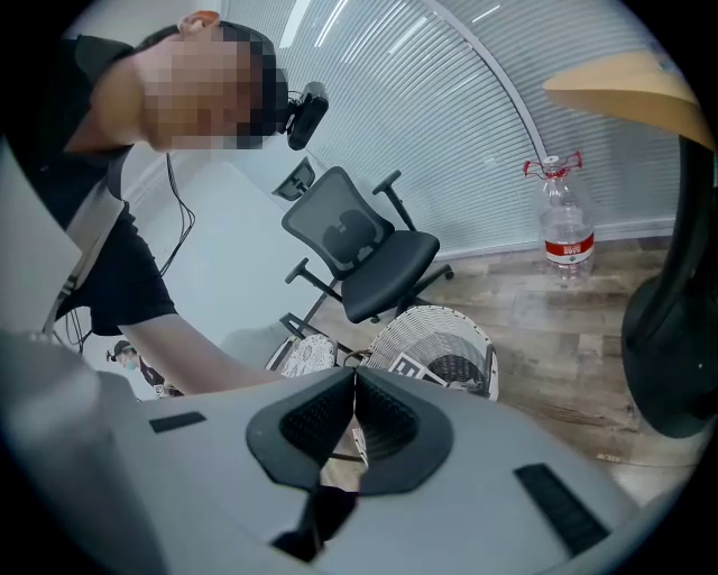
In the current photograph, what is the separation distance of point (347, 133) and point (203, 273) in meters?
2.211

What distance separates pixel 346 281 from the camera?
1.004 meters

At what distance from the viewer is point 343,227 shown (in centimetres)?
100.7

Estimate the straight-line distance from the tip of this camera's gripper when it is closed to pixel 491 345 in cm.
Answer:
33.3

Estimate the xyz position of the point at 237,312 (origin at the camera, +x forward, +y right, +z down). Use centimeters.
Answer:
(189.9, -158.1, 34.5)

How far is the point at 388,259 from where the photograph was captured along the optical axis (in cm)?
78.8

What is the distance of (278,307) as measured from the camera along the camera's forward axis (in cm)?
216.9

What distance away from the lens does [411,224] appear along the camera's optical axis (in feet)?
2.672

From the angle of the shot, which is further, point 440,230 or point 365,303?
point 440,230

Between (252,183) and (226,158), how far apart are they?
55.8cm

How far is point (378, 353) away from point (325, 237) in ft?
2.506

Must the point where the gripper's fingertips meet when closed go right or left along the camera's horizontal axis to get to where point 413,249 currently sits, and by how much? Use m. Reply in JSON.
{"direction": "right", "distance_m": 0.228}

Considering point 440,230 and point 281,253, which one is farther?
point 281,253

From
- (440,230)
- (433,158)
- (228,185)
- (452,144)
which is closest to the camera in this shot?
(452,144)

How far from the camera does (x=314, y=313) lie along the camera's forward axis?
2.403 metres

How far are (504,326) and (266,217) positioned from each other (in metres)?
2.622

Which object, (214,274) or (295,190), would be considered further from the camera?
(214,274)

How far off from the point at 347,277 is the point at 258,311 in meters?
1.652

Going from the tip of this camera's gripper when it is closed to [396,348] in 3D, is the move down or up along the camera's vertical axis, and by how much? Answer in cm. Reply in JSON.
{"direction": "down", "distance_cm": 17.0}

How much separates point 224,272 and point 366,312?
82.29 inches

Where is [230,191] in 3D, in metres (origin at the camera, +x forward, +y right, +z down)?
(1.769, -1.727, -1.262)

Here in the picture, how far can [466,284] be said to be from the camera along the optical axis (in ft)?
3.035

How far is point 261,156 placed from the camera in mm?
1283

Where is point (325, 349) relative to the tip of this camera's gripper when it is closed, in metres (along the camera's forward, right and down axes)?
(0.517, -0.124, 0.192)

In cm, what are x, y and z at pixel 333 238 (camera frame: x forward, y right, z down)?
(102.1, -16.2, -29.3)

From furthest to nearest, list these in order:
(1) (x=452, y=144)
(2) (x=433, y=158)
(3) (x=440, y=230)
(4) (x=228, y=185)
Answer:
(4) (x=228, y=185)
(3) (x=440, y=230)
(2) (x=433, y=158)
(1) (x=452, y=144)

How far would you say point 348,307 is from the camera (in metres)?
0.744
